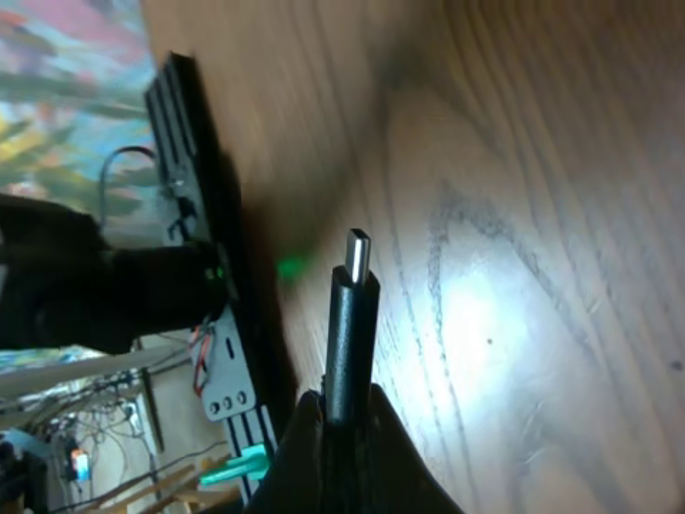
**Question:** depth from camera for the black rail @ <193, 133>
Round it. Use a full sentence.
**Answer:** The estimated depth of the black rail @ <193, 133> from the camera is 37 cm.

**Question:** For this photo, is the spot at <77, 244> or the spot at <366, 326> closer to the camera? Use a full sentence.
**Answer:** For the spot at <77, 244> versus the spot at <366, 326>, closer to the camera is the spot at <366, 326>.

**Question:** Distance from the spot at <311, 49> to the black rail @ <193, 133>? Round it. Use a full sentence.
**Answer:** The estimated distance from the spot at <311, 49> to the black rail @ <193, 133> is 13 cm.

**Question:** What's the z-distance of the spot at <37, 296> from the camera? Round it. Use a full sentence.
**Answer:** The estimated depth of the spot at <37, 296> from the camera is 23 cm.

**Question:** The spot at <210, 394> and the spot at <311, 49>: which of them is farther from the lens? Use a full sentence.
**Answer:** Ranking the spot at <210, 394> and the spot at <311, 49> by depth, the farther comes out as the spot at <210, 394>.

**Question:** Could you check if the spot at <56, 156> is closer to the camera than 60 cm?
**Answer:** No

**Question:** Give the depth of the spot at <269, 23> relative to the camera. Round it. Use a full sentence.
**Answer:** The distance between the lens and the spot at <269, 23> is 33 cm.

